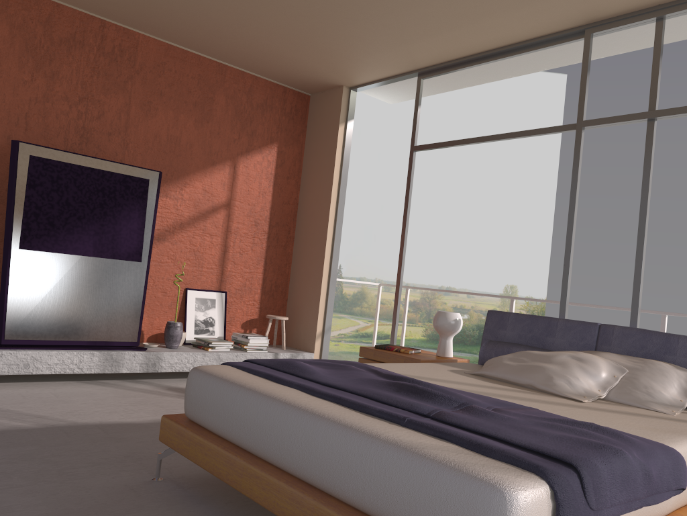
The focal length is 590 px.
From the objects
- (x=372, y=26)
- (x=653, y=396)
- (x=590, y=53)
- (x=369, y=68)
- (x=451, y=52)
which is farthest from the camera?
(x=369, y=68)

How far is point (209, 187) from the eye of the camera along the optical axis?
6.06m

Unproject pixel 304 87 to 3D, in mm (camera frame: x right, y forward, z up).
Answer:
(-429, 6615, 1898)

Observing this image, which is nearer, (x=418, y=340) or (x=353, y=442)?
(x=353, y=442)

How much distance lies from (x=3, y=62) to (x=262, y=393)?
4030 mm

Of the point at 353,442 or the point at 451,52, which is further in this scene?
the point at 451,52

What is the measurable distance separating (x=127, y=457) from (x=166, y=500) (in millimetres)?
638

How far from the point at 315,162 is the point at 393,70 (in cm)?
138

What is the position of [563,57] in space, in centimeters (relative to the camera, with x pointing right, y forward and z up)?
(189, 510, 172)

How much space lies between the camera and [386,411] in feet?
6.95

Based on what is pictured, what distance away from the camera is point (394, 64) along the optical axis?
224 inches

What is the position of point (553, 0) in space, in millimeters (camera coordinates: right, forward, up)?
(1473, 4167, 1802)

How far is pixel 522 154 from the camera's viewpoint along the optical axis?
77.7 ft

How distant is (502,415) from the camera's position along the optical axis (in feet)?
7.21

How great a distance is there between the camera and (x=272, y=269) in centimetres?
660

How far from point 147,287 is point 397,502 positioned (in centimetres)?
443

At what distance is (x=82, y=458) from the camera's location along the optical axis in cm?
304

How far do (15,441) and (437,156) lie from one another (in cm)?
2170

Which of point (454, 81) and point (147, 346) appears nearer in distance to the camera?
point (147, 346)

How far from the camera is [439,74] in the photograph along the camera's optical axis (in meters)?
5.59

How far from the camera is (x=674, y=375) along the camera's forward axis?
3137mm

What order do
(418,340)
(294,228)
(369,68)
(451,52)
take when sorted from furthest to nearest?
(418,340)
(294,228)
(369,68)
(451,52)

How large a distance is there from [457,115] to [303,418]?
75.1 ft
